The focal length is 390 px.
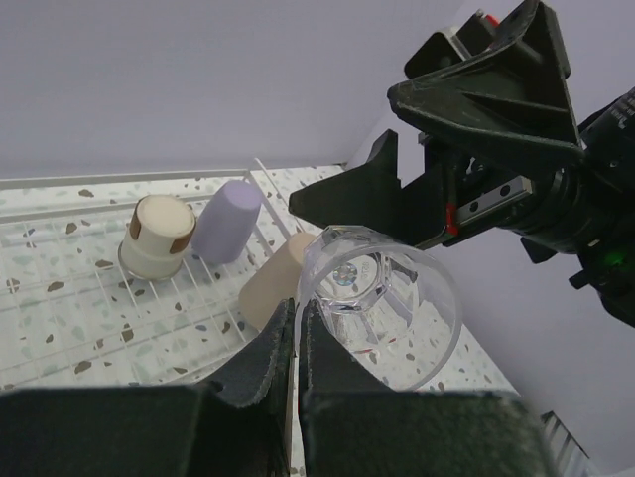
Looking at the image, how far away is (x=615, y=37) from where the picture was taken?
0.63 m

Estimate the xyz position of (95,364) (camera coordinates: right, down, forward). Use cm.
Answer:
(-25.6, 13.7, 42.9)

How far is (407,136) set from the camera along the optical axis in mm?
917

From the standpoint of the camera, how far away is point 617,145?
0.735 feet

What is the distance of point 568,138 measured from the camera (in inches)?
6.20

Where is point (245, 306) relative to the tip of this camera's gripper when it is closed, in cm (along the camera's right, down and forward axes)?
(-9.4, 6.0, 35.9)

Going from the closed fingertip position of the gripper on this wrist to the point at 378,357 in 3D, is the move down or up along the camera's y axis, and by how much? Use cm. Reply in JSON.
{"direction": "down", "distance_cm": 2.5}

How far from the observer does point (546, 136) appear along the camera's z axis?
0.17 metres

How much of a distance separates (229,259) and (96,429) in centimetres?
52.5

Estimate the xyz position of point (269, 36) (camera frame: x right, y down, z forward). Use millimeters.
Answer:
(-84, -315, 589)

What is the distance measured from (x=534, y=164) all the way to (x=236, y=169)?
0.65 metres

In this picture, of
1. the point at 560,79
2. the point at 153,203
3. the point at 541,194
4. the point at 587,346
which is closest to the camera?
the point at 560,79

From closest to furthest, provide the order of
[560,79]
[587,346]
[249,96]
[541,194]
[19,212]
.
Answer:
[560,79] < [541,194] < [19,212] < [249,96] < [587,346]

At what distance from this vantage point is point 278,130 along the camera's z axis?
77.6 cm

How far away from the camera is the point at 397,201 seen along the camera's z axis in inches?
10.20

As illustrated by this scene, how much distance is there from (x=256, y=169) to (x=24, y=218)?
42.0 cm

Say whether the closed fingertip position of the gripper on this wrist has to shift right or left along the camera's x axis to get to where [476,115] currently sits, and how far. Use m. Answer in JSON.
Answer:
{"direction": "right", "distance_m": 0.070}

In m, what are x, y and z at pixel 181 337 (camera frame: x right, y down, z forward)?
(-0.185, 0.124, 0.498)

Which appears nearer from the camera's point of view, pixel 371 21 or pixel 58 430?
pixel 58 430

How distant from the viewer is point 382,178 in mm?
259

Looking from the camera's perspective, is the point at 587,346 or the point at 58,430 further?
the point at 587,346

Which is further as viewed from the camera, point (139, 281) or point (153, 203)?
point (139, 281)

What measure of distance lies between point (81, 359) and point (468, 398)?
1.628 ft

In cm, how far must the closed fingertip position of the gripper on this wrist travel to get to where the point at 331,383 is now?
7.4

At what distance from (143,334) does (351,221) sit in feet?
1.19

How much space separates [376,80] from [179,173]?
45.8cm

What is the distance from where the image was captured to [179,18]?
1.613 feet
